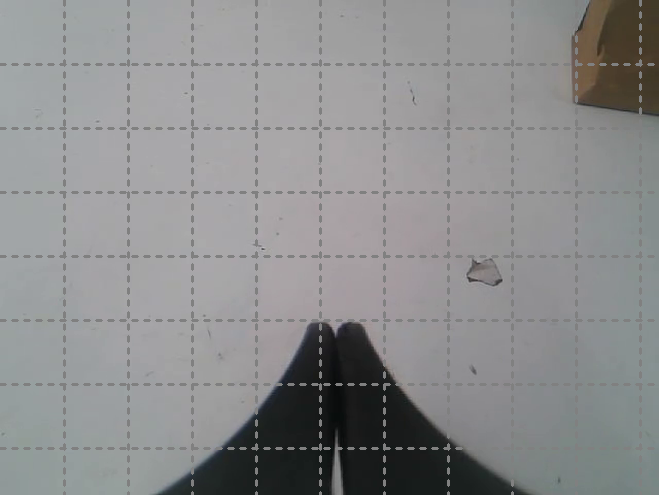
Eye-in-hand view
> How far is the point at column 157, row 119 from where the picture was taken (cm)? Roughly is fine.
around 44 centimeters
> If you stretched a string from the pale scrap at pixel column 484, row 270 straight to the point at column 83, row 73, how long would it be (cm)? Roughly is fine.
around 42 centimeters
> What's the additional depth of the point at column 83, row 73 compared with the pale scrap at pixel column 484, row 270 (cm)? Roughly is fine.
around 19 centimeters
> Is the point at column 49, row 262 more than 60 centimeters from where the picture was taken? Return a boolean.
false
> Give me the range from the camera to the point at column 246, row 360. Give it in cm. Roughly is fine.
around 27 centimeters
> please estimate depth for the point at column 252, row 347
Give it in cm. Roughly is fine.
around 27 centimeters
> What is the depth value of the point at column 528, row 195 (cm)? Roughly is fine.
around 37 centimeters
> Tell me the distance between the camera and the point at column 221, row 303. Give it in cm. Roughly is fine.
around 29 centimeters
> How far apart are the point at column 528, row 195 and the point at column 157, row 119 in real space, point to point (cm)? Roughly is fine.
around 31 centimeters
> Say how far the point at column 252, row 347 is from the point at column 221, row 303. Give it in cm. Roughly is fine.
around 4 centimeters
